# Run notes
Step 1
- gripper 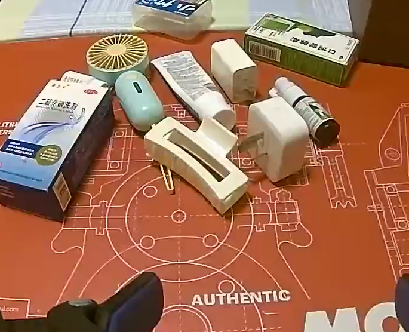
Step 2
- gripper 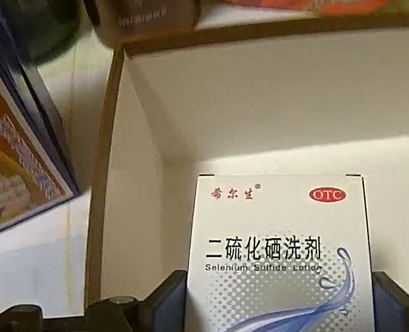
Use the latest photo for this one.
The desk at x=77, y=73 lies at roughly 40.3 centimeters from the camera.
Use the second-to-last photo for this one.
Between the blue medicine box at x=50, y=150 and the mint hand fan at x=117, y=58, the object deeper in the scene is the mint hand fan.
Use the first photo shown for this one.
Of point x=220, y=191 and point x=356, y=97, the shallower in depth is point x=220, y=191.
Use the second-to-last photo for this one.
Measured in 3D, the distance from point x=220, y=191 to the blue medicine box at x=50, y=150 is 13.7 centimeters.
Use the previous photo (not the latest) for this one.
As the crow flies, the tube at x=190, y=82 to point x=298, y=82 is 11.3 centimeters.
